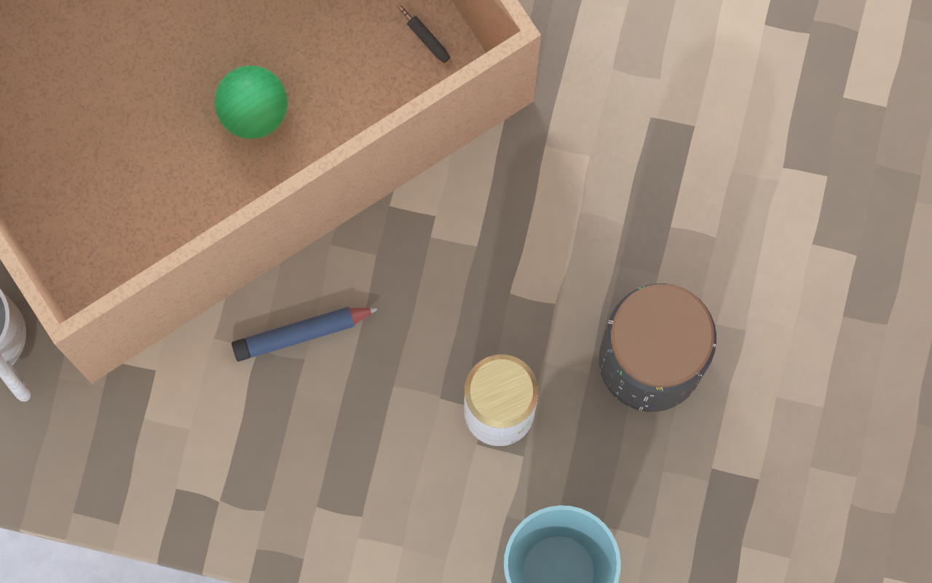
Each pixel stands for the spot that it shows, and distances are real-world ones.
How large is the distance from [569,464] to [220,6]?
0.44 metres

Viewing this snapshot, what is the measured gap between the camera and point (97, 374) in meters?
2.38

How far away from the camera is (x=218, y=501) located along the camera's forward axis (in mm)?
2383

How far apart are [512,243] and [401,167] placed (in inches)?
4.66

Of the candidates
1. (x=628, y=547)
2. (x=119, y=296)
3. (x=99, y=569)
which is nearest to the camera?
(x=119, y=296)

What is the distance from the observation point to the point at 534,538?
235.0cm

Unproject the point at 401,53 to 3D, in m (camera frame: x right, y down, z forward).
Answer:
(-0.049, -0.183, 2.432)

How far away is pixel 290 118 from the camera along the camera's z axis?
2.42m

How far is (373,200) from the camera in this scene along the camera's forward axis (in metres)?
2.41

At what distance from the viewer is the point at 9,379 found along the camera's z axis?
91.31 inches

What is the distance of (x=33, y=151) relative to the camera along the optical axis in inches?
95.28

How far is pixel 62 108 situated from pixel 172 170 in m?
0.10

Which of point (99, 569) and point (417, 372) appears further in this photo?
point (99, 569)

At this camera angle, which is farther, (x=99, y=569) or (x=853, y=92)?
(x=99, y=569)

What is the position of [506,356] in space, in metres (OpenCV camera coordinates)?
(0.029, 0.047, 2.267)

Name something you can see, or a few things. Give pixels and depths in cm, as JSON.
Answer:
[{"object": "marker", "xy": [299, 332], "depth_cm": 238.7}, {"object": "can", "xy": [500, 399], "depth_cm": 226.0}]

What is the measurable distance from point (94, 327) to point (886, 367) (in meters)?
0.61

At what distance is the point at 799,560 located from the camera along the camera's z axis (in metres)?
2.38
